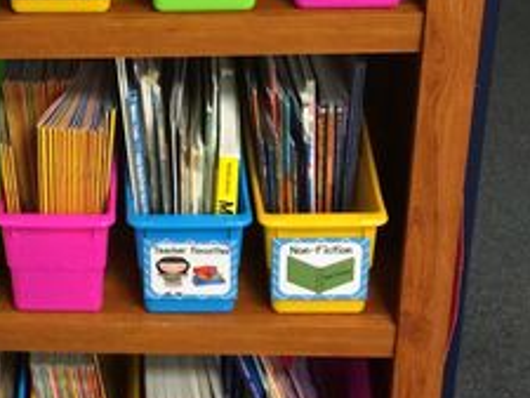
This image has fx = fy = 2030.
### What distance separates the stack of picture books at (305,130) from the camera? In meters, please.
2.12 m

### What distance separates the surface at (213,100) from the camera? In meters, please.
2.15 m

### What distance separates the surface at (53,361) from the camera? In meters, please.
2.30 m

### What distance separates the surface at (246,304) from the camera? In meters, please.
2.20 m

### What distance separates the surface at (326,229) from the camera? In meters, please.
2.12 m

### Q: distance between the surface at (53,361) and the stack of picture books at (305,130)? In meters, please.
0.42 m

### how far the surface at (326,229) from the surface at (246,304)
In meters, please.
0.15 m

